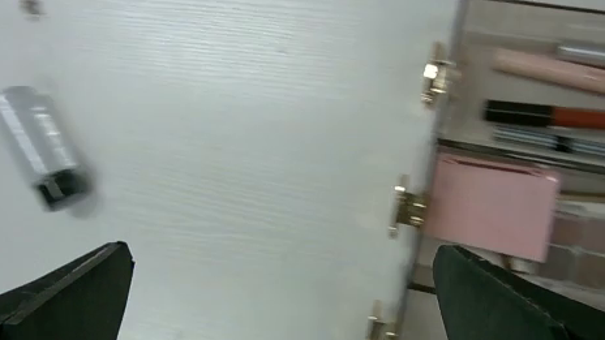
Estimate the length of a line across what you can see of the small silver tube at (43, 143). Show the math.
Real size ≈ 4.3 cm
Endpoints: (14, 160), (67, 131)
Size in pixels = √((67 − 14)² + (160 − 131)²) = 60 px
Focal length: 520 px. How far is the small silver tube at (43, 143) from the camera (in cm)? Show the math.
Distance from the camera = focal length × real size ÷ size in pixels = 520 × 4.3 ÷ 60 = 37.3 cm
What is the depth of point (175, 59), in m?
0.365
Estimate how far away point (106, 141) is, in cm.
37.8
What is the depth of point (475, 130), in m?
0.320
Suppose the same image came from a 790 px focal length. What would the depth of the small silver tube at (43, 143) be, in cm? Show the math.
Distance from the camera = focal length × real size ÷ size in pixels = 790 × 4.3 ÷ 60 = 56.6 cm
